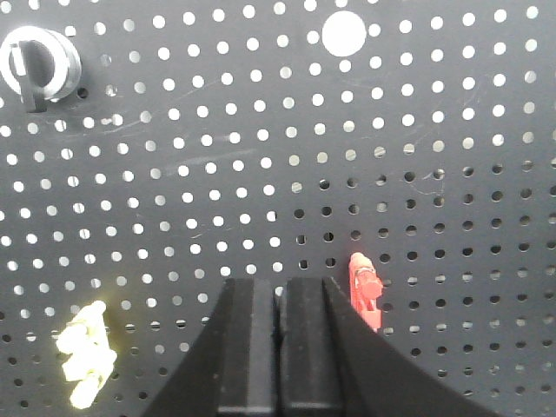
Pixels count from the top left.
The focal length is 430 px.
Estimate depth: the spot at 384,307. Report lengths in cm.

The spot at 384,307 sits about 27.2 cm away.

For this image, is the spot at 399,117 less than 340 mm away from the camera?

Yes.

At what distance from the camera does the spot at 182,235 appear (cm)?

About 26.3 cm.

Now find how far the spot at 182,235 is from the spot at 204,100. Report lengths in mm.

83 mm or so.

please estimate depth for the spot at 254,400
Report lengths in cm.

Looks like 7.0 cm.

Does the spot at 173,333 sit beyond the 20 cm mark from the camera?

Yes.

